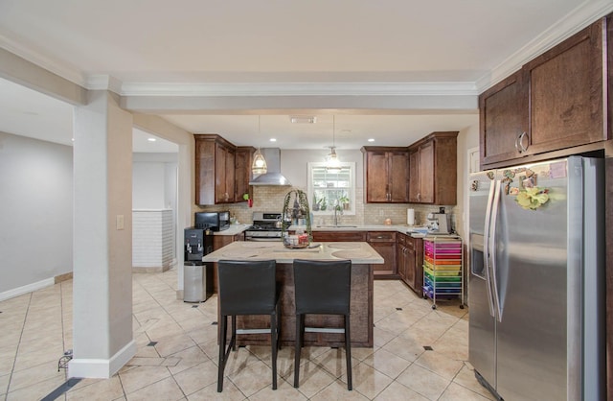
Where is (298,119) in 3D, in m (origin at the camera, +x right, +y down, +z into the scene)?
(-0.09, -0.92, 3.15)

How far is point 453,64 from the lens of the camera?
209 cm

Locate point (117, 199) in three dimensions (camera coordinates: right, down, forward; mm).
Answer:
(-1633, -12, 2398)

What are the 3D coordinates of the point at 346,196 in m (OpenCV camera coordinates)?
(0.81, -0.09, 5.66)

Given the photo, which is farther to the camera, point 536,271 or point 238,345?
point 238,345

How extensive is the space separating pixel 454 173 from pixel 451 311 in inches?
77.5

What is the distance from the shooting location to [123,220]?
247 centimetres

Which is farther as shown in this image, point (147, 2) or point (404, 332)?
point (404, 332)

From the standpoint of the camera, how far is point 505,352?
6.15 ft

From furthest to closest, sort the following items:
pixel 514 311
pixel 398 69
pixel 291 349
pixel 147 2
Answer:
pixel 291 349, pixel 398 69, pixel 514 311, pixel 147 2

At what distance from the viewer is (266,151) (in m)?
5.48

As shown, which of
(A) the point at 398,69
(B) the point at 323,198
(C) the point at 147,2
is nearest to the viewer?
(C) the point at 147,2

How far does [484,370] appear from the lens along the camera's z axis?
6.88ft

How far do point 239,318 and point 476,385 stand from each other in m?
2.09

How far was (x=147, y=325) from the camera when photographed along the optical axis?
3.20 m

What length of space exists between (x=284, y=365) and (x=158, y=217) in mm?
4150

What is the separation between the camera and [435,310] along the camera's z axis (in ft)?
12.0

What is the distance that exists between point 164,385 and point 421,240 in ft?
11.5

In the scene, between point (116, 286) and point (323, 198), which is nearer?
point (116, 286)

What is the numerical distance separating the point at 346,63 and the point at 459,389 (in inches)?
104

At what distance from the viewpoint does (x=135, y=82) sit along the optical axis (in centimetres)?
241

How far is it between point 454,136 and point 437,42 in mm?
2739

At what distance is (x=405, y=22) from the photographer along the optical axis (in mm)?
1593
